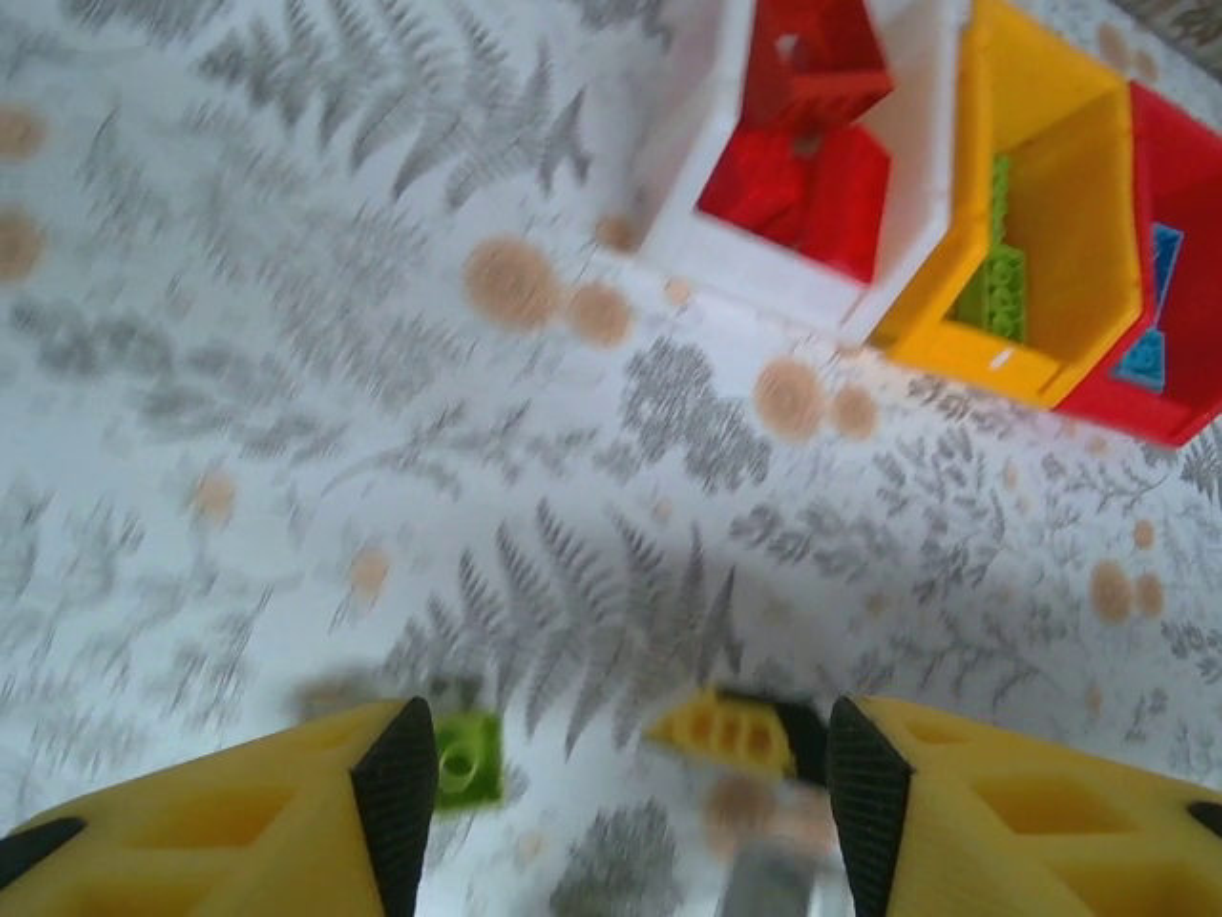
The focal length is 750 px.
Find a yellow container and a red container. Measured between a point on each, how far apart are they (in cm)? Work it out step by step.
Yellow container: pixel (1045, 106), depth ≈ 41.4 cm
Red container: pixel (1177, 151), depth ≈ 44.1 cm
Difference across the image ≈ 9.6 cm
Depth difference = 44.1 − 41.4 = 2.7 cm
Distance = √(difference across the image² + depth difference²) = √(9.6² + 2.7²) = 10.0 cm
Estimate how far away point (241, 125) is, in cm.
27.5
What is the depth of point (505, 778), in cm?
28.2
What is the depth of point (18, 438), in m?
0.232
